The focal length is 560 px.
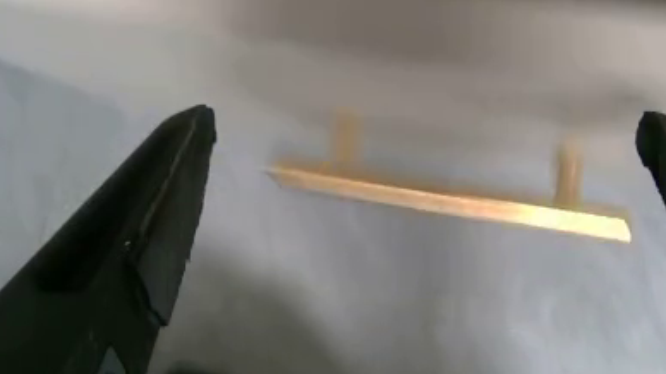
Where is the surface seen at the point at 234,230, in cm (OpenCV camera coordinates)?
(-12.1, 5.3, 71.4)

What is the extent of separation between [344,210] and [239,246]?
13.8cm

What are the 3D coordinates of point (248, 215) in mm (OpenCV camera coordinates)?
(-104, 34, 711)

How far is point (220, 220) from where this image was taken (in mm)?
713

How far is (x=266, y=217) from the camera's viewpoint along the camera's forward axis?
70.7 cm

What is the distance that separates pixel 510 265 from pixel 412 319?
134 mm

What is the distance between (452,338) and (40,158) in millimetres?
570

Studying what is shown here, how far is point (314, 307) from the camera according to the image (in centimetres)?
70.0

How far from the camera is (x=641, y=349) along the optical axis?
2.048ft

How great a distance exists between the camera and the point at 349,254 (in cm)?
69.0

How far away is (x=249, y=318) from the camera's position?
716 millimetres

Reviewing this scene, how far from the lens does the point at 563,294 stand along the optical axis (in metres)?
0.640

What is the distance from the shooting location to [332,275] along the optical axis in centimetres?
69.5

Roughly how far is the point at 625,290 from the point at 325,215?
14.33 inches

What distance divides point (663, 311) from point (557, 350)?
0.130 m

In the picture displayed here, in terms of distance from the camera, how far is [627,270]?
62.5cm

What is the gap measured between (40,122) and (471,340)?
2.006ft

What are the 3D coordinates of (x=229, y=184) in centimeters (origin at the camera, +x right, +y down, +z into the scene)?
(-12.8, -0.4, 71.5)
